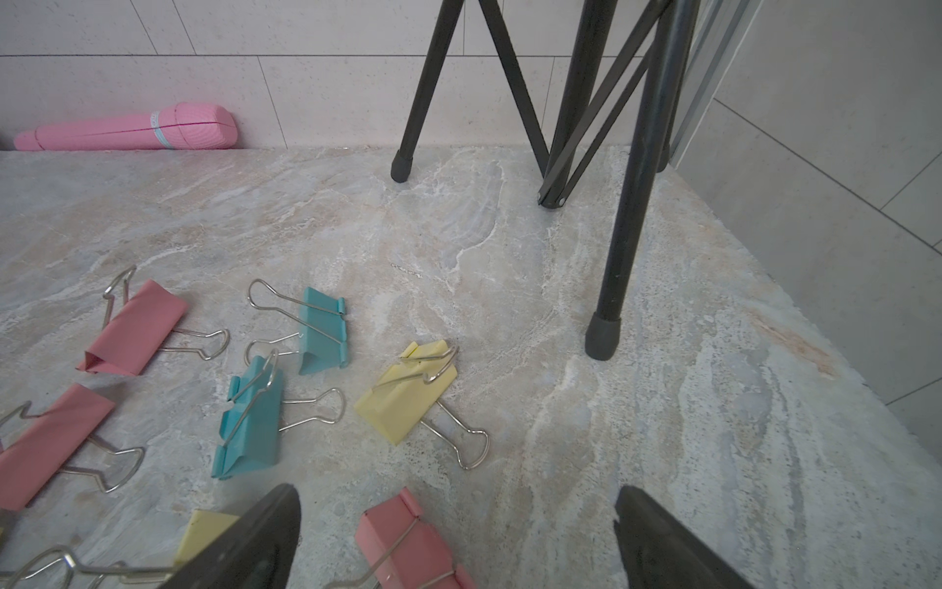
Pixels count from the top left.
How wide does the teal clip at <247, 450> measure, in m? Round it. I'd estimate 0.03 meters.
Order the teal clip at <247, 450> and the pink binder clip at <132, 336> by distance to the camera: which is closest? The teal clip is in front.
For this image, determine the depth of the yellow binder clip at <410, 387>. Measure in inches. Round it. Roughly 7 inches from the viewpoint.
